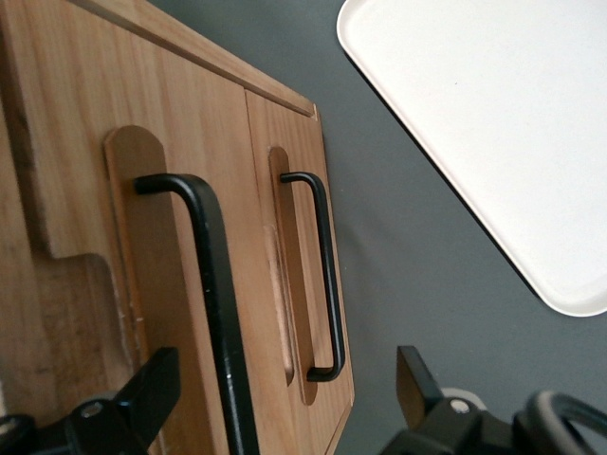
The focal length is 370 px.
camera-to-pixel <592, 322> distance	0.341 m
depth to pixel <131, 318>	0.134 m
camera-to-pixel <499, 348> distance	0.371 m
depth to pixel <446, 307>	0.383 m
farther from viewpoint pixel <94, 122> vs pixel <547, 400>	Pixel <94, 122>
pixel <469, 375> range from camera	0.384 m
real distance pixel <94, 122> to pixel <131, 318>	0.072 m
